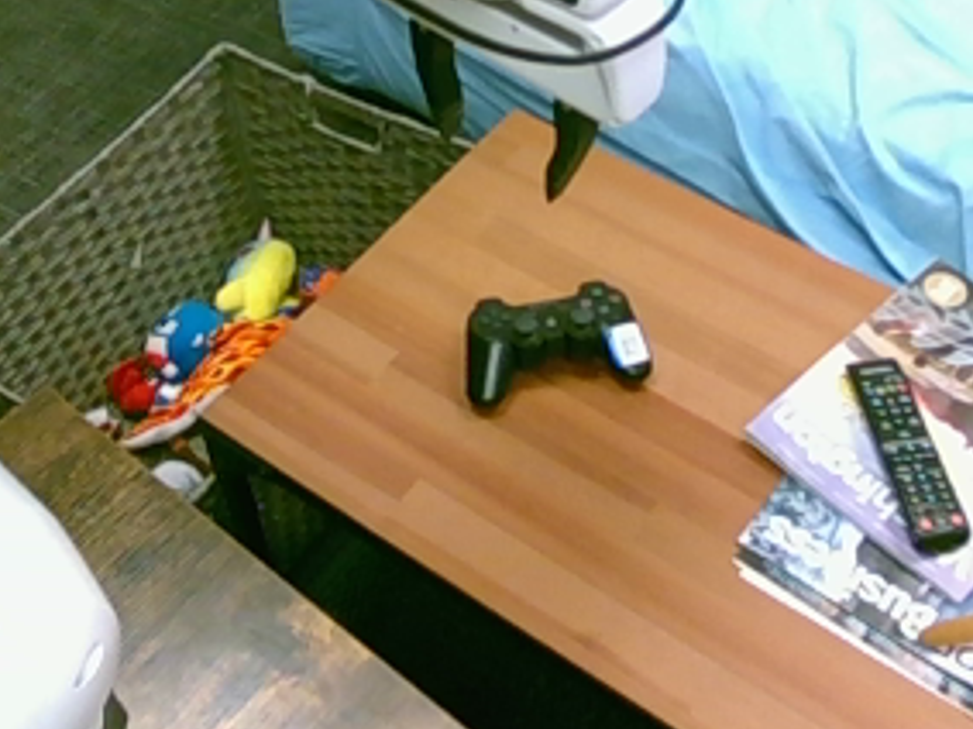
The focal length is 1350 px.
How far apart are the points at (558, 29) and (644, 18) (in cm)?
5.0
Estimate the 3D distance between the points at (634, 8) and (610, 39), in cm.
2.2
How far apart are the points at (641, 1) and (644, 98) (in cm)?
5.6
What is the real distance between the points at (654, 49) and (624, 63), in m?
0.026
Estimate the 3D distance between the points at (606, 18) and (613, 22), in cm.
0.4
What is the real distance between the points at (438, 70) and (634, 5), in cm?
17.2
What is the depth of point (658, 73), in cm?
72.6
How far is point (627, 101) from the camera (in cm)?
71.3
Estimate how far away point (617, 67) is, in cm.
69.7
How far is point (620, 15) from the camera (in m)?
0.687
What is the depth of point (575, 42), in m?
0.719
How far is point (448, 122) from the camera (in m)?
0.856
